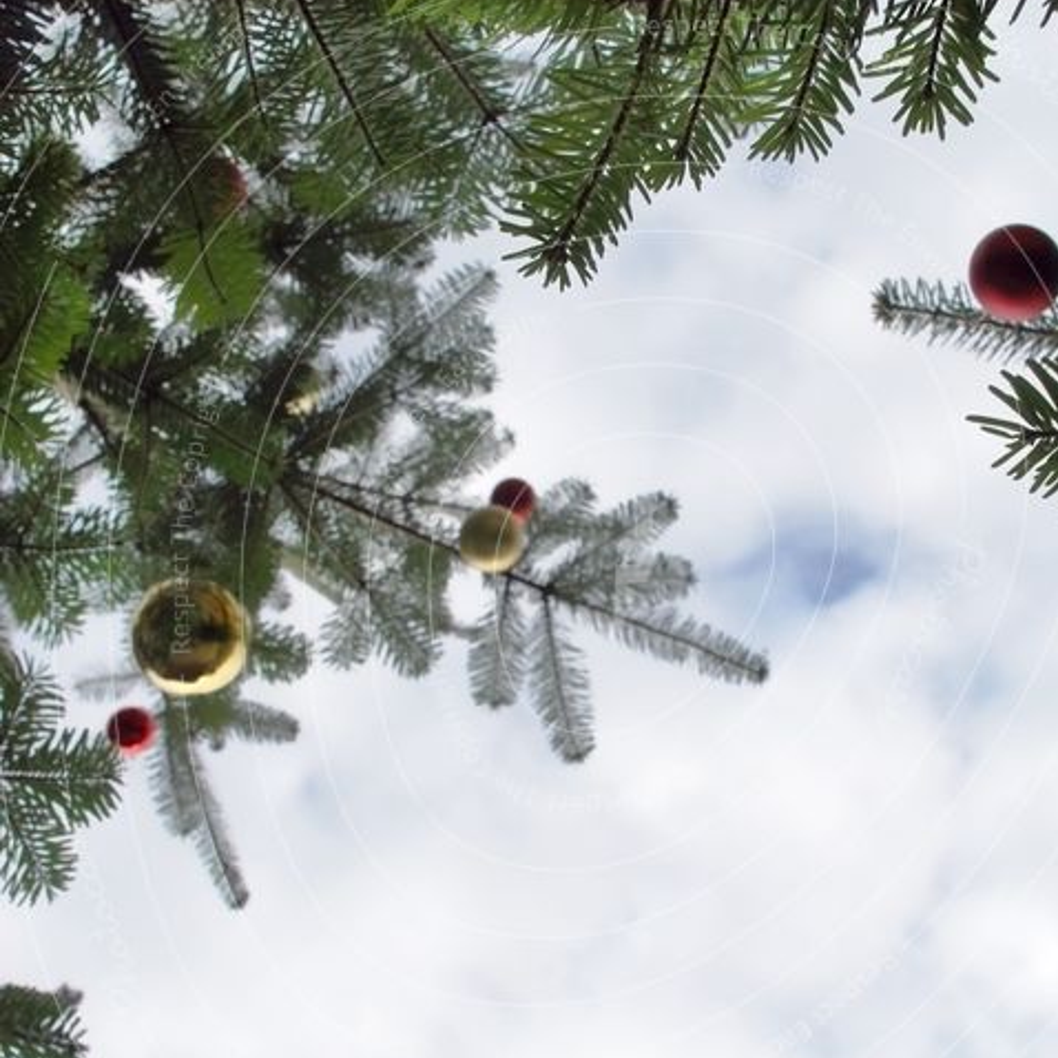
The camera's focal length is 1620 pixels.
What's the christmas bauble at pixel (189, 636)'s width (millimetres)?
70 mm

